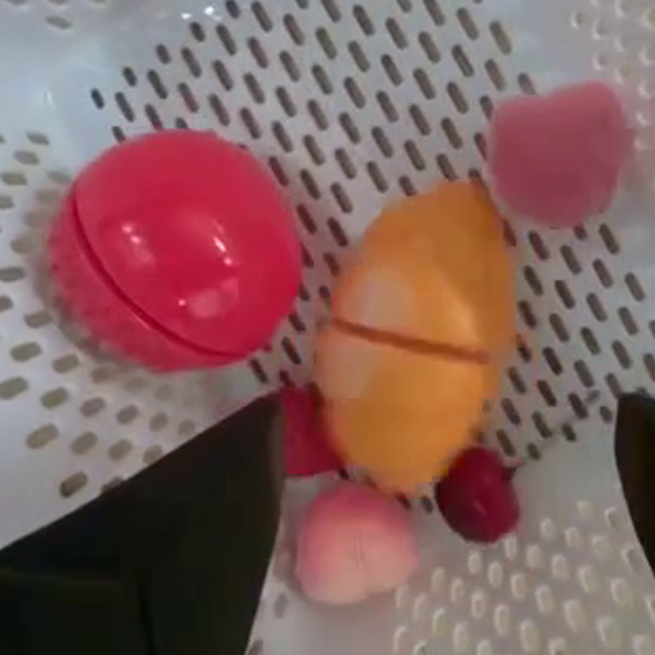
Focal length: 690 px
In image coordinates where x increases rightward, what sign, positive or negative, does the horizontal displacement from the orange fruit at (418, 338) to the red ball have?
negative
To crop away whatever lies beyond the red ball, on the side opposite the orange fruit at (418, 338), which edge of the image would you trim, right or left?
left
